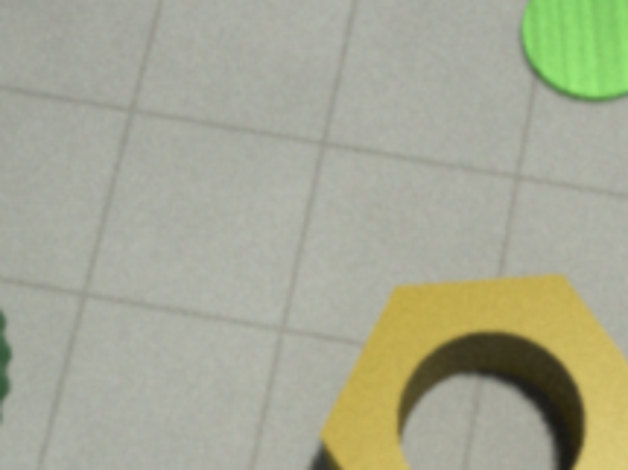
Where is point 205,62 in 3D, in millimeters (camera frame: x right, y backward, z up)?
(-16, -262, 26)

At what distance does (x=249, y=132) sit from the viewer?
25.8 cm

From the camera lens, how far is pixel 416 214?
252 millimetres

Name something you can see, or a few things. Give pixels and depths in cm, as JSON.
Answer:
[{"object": "coin", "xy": [594, 33], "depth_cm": 25.7}, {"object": "nut", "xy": [509, 343], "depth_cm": 22.8}]

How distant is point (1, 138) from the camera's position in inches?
10.23

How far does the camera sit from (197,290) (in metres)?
0.25

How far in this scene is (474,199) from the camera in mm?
252

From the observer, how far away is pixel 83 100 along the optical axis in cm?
26.1

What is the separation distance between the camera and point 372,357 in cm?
22.4

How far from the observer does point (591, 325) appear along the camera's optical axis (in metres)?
0.22
